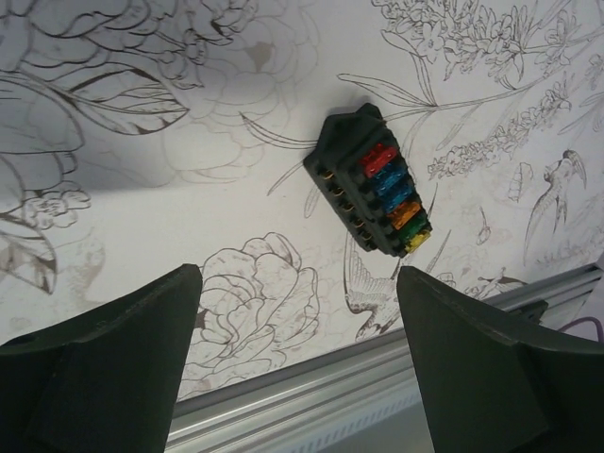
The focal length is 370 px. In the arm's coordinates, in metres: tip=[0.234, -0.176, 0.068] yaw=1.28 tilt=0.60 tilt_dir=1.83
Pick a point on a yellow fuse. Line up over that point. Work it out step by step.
Yellow fuse: at (420, 238)
Going straight down, the gripper lands at: (229, 204)
Gap right in the picture ~ 0.114 m
Gap up in the picture ~ -0.041 m
Picture right, in the arm's axes = (cos(yaw), sin(yaw)) = (cos(1.28), sin(1.28)) = (0.287, 0.958)
Picture up, in the arm's axes = (-sin(yaw), cos(yaw)) = (-0.958, 0.287)
Move = gap right * picture right + gap up * picture up = 0.114 * (0.287, 0.958) + (-0.041) * (-0.958, 0.287) = (0.072, 0.097) m
Goal = tip + move = (0.234, -0.176) + (0.072, 0.097) = (0.306, -0.079) m
Length of the move = sqrt(0.072**2 + 0.097**2) = 0.121 m
Lined up already (within 0.02 m)? 0.121 >= 0.02, so no
